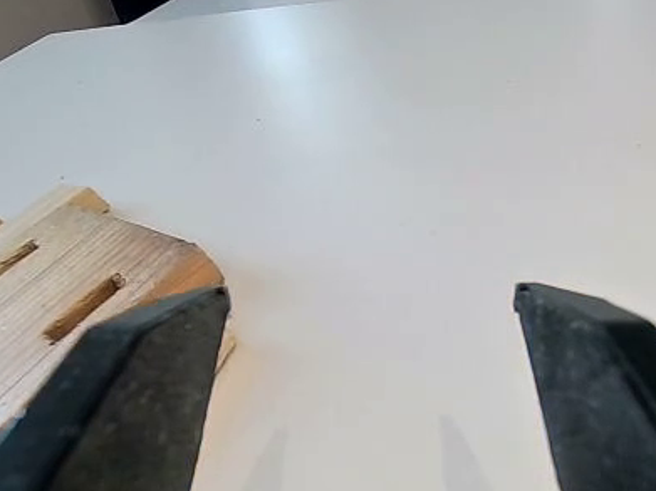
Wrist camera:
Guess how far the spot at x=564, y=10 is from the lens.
around 0.375 meters

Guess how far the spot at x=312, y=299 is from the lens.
around 0.235 meters

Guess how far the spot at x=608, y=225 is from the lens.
around 0.206 meters

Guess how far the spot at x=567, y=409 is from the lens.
around 0.076 meters

